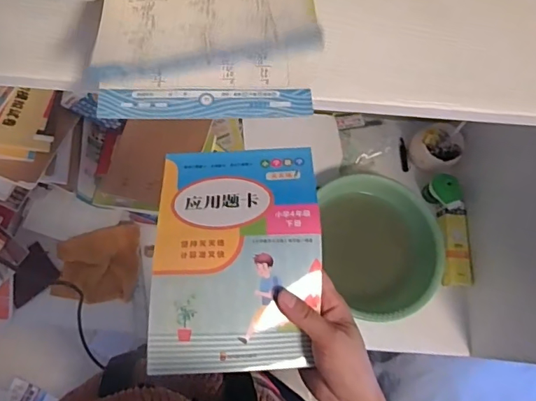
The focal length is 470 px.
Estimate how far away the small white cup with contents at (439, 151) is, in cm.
104.0
